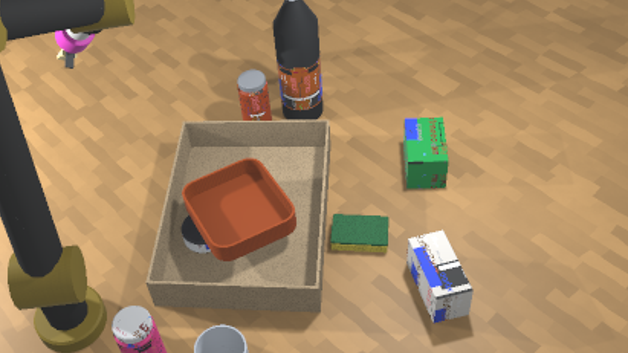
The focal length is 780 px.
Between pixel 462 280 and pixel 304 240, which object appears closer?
pixel 462 280

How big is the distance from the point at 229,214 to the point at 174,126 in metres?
0.329

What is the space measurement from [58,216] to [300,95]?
0.553 m

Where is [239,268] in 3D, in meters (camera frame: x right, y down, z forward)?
(-0.139, 0.170, 1.429)

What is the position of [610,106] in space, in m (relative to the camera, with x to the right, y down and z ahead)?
(0.588, -0.140, 1.655)

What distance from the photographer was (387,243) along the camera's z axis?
1422 millimetres

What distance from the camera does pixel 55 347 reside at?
1313 millimetres

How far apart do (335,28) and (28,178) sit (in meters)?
0.958

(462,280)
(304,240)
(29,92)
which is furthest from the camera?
(29,92)

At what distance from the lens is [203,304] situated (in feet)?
4.496

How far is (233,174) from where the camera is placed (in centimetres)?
152.2

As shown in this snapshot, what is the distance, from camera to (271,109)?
171.0cm

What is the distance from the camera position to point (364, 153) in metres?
1.607

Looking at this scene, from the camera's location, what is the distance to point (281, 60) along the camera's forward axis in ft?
5.111

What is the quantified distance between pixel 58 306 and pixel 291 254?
1.414 ft

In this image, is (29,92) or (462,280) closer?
(462,280)

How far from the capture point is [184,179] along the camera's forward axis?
1582 mm

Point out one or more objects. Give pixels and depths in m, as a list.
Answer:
- sponge (359, 233): 1.441 m
- box (425, 153): 1.492 m
- bottle (298, 57): 1.537 m
